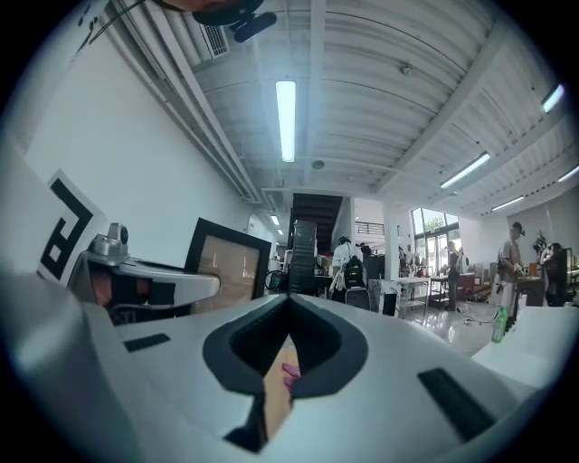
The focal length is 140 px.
### Please report the distance between the lens and the surface at (288, 190). Round it.
2.8 m

### Between the surface at (168, 191) and the surface at (281, 276), how far is it? Round it.
2.8 m

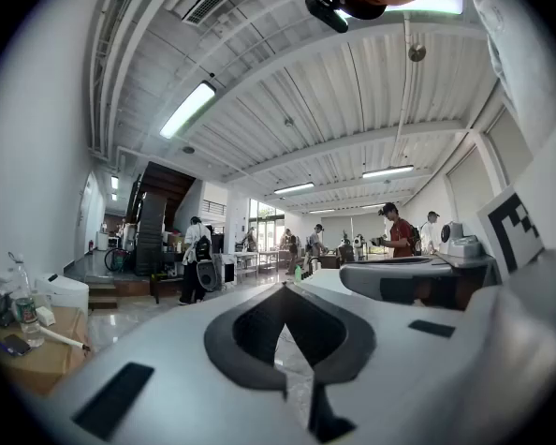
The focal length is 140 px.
### Please report the distance between the lens and the surface at (162, 208). Round it.
2.4 m

### Between the surface at (263, 273) and the surface at (241, 182), how far is it? Round it.
3.0 m

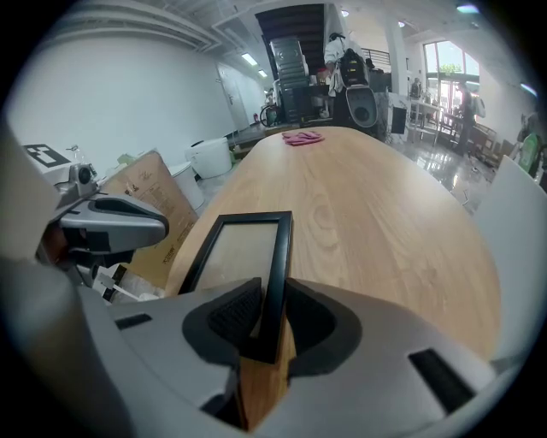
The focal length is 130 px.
### Please report the distance between the lens and the surface at (373, 123). Round it.
0.9 m

### Between the surface at (357, 142) and the surface at (286, 109), how far is it? Round it.
2.3 m

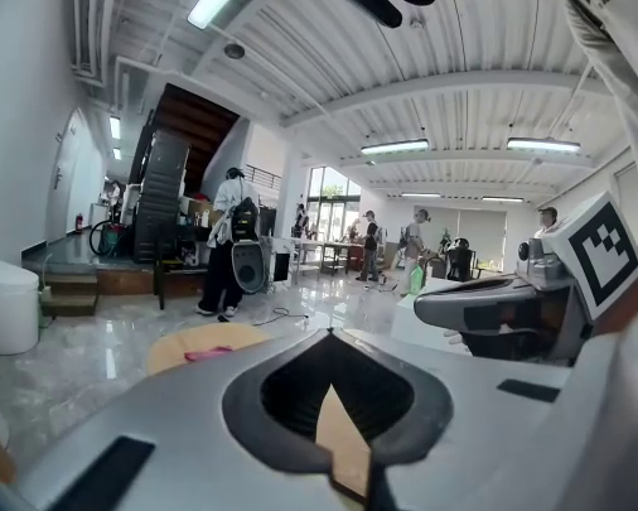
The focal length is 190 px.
### Please report the distance between the lens and the surface at (241, 337). Round it.
0.7 m

### Between the surface at (241, 337) and the surface at (458, 278), how far is it? Round it.
3.4 m

